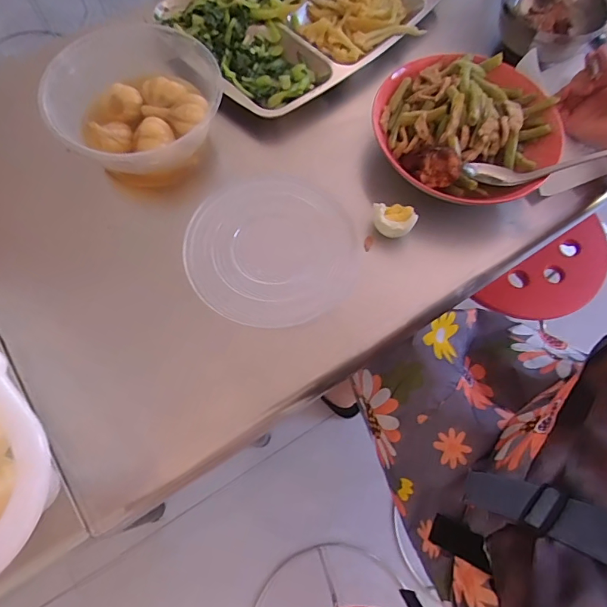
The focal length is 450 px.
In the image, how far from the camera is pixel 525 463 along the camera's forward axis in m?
0.305

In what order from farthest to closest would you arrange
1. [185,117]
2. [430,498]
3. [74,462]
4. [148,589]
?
1. [148,589]
2. [430,498]
3. [185,117]
4. [74,462]

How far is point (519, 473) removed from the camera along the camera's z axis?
30.1 centimetres

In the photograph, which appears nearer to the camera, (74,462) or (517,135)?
(74,462)

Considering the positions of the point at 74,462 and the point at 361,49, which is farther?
the point at 361,49

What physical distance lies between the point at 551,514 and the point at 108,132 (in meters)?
0.490

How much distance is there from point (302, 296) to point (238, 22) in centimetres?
34.0

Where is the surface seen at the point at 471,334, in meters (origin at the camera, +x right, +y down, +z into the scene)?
(0.232, 0.043, 0.617)

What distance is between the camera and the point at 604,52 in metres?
0.480

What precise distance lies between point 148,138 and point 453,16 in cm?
50.5

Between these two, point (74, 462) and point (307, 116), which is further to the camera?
point (307, 116)

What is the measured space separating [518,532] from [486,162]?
1.229ft

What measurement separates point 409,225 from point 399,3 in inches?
12.45

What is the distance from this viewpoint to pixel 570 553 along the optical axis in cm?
22.5

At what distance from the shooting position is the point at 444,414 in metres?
0.510

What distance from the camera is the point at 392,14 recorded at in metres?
0.553

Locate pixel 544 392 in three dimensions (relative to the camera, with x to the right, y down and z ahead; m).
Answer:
(0.281, 0.103, 0.523)

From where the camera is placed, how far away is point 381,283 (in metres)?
0.465

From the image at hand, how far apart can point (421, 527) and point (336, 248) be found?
12.99 inches

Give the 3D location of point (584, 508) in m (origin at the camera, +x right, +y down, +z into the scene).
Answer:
(0.151, 0.110, 0.241)

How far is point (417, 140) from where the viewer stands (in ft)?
1.540

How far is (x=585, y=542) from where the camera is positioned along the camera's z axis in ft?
0.745

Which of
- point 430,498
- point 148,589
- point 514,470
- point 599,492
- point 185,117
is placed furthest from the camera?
point 148,589
